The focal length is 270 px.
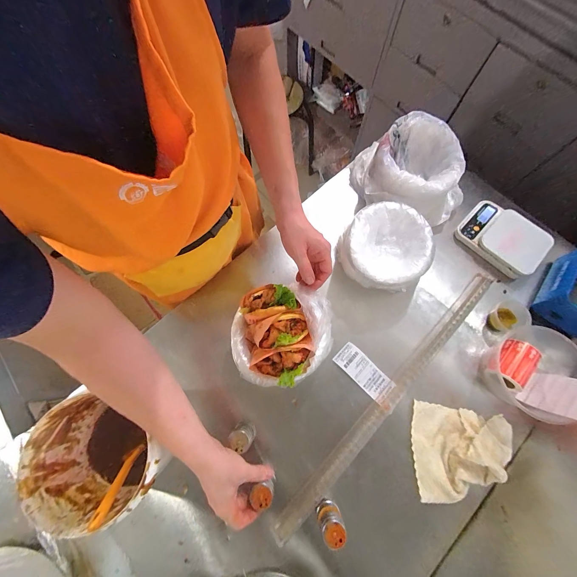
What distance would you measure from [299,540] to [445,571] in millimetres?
260

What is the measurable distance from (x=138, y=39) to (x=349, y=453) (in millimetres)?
623

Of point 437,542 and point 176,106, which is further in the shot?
point 437,542

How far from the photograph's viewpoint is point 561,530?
1.307 feet

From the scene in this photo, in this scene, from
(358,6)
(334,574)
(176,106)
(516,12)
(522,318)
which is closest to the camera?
(176,106)

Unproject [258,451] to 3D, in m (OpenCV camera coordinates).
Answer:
(-0.064, 0.343, 0.559)

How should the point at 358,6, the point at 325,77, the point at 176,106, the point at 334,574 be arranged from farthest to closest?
1. the point at 325,77
2. the point at 358,6
3. the point at 334,574
4. the point at 176,106

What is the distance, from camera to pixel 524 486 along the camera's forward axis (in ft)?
1.515

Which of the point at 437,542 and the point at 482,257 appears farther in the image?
the point at 482,257

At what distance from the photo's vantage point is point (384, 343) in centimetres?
59.1

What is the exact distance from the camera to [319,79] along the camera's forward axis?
1329 millimetres

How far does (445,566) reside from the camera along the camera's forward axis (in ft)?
1.481

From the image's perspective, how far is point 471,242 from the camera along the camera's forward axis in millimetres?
646

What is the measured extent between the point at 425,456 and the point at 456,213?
56.3 centimetres

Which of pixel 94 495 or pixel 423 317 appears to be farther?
pixel 423 317

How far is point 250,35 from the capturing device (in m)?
0.354

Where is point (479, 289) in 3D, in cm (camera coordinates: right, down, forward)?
(43.5, 0.2, 60.4)

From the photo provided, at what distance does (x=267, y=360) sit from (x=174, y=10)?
0.429 metres

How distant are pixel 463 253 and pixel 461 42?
0.612m

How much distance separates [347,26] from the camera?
3.108 ft

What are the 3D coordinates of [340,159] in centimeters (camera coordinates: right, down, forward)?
(27.7, -68.5, 141.5)

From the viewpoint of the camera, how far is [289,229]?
43.0cm

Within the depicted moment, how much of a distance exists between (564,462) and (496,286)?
1.150 feet
